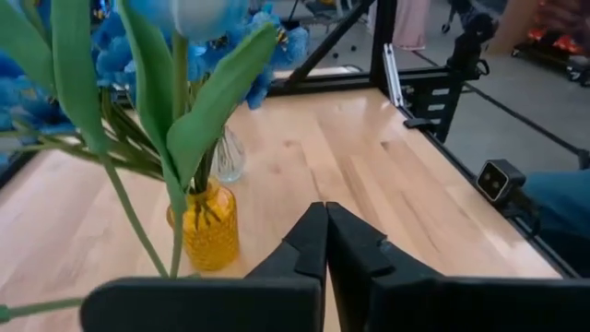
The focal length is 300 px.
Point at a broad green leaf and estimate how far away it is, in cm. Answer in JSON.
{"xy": [195, 130], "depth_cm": 10.3}
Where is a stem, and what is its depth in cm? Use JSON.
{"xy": [105, 158], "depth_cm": 16.1}
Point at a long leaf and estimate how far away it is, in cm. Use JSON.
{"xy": [76, 87], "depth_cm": 13.7}
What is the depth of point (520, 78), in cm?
303.4
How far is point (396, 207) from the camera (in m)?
0.417
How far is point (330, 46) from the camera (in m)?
0.693
